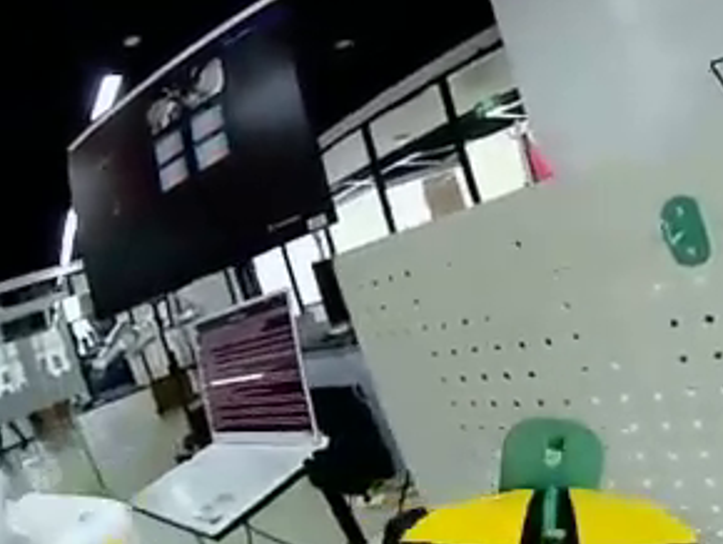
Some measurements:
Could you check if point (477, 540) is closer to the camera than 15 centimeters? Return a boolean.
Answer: True
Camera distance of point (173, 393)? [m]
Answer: Somewhere near 4.543 meters.
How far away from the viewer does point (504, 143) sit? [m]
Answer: Point (504, 143) sits about 3.803 meters away.
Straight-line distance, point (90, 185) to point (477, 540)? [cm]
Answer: That's roughly 101.6 centimeters.
